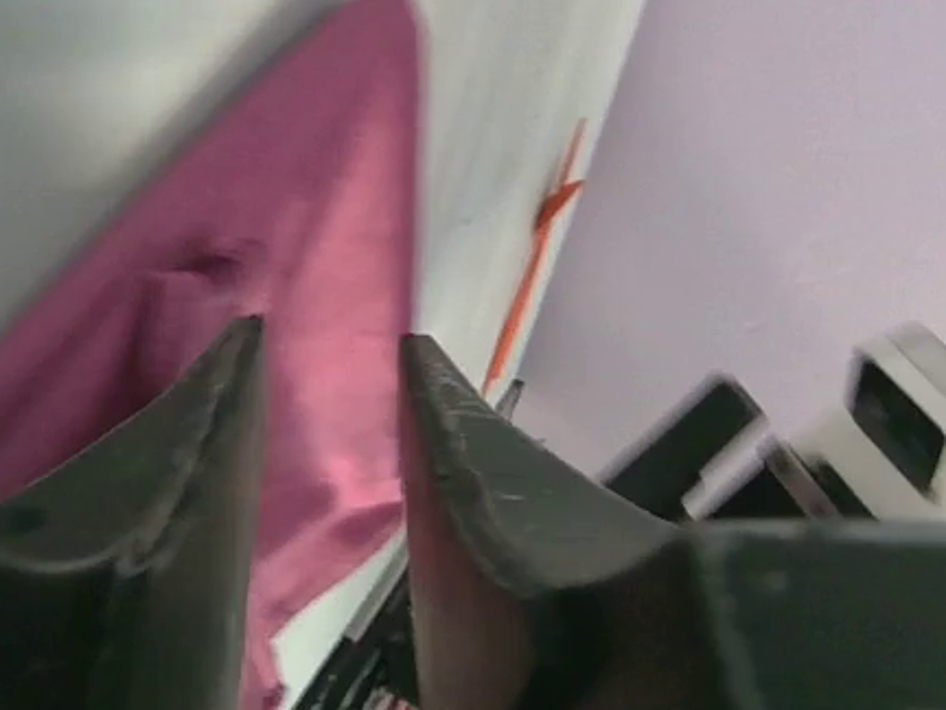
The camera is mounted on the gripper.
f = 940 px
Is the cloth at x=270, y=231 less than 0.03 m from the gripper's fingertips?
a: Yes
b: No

b

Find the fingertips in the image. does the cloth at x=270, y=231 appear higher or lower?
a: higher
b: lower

a

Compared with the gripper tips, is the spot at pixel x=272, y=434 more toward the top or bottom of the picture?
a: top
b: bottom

b

